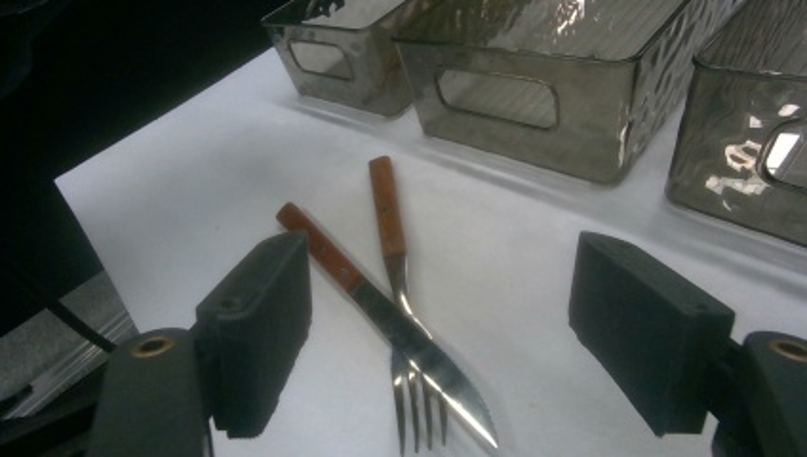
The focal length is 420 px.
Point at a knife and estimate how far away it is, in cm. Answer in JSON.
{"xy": [404, 334], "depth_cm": 20.1}
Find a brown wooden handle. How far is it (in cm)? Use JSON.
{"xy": [292, 219], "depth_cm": 27.7}
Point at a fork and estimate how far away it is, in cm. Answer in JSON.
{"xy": [408, 376], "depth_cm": 18.9}
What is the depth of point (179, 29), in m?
0.83
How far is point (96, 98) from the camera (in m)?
0.89
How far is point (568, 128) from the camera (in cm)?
22.0
